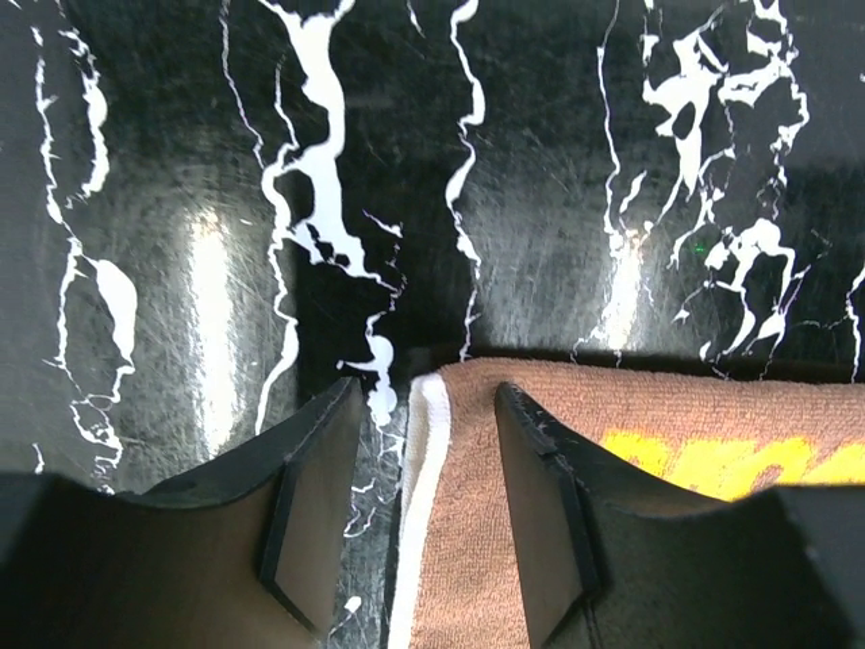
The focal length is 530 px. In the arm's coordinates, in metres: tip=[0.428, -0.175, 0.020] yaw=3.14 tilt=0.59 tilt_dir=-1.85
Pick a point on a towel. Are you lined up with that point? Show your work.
Towel: pixel (725, 440)
Where the gripper would land: (427, 397)
Gap right in the picture ≈ 0.091 m
Gap up in the picture ≈ -0.016 m
Picture right, in the arm's axes = (cos(yaw), sin(yaw)) = (cos(3.14), sin(3.14)) = (-1.000, 0.002)
Picture up, in the arm's axes = (-sin(yaw), cos(yaw)) = (-0.002, -1.000)
Move = gap right × picture right + gap up × picture up = 0.091 × (-1.000, 0.002) + (-0.016) × (-0.002, -1.000) = (-0.091, 0.016) m
Target = tip + move = (0.428, -0.175) + (-0.091, 0.016) = (0.337, -0.159) m
Length of the move = √((-0.091)² + 0.016²) = 0.092 m
Lined up (within 0.02 m)? 0.092 ≥ 0.02, so no
